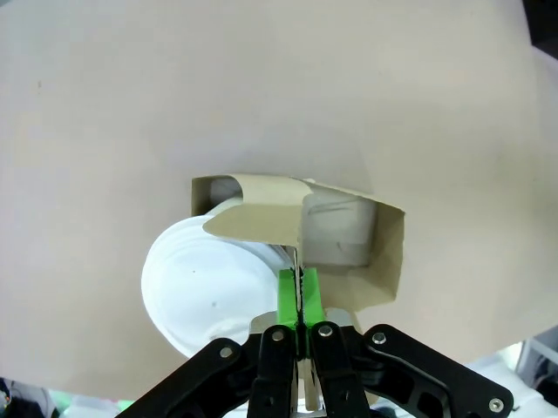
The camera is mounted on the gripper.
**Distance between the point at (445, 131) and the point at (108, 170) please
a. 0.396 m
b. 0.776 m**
a

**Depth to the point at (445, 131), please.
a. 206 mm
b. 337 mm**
b

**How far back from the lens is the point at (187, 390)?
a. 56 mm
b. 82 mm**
b

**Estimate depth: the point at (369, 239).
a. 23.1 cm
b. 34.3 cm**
b

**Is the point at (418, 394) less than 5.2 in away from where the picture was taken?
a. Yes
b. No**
a

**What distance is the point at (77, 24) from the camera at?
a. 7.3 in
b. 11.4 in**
b

